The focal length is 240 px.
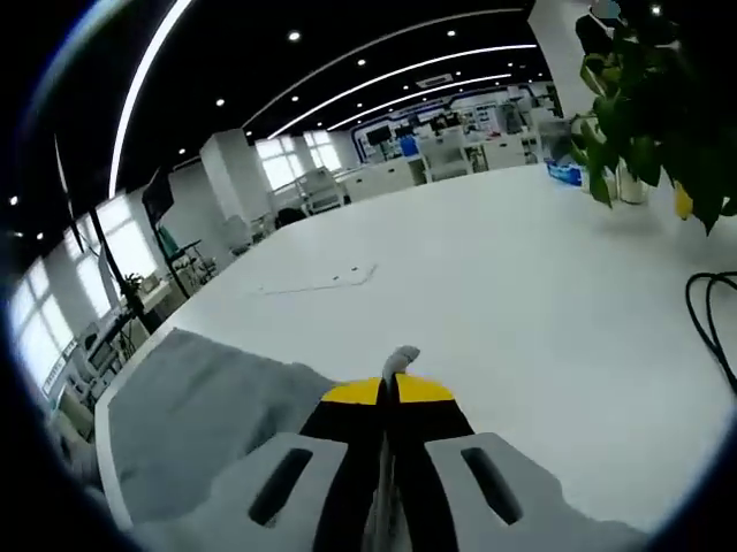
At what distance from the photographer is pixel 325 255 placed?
52.1cm

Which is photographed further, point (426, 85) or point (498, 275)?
point (426, 85)

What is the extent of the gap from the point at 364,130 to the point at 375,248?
6.264 metres

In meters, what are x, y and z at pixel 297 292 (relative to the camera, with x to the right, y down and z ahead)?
(-0.144, 0.042, 0.402)

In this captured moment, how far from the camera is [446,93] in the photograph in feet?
15.790

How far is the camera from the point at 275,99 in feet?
11.036

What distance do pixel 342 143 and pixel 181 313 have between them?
19.875 feet

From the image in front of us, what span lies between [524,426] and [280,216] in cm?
293.9

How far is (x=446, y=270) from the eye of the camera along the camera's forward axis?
30.3 centimetres

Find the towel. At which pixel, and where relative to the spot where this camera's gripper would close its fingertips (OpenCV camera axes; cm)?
(196, 404), offset (-25.1, 12.2, 8.1)

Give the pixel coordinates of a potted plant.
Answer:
(656, 104)

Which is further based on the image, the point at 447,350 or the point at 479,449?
the point at 447,350

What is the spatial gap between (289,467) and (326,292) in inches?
12.78

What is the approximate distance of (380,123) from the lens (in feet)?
18.213

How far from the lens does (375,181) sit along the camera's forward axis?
2669 millimetres

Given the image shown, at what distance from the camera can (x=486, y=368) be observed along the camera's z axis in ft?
0.530

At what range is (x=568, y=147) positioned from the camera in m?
0.365

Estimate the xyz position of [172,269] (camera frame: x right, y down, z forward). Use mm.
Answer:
(-1696, 12, 1431)

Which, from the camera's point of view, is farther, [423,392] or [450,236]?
[450,236]
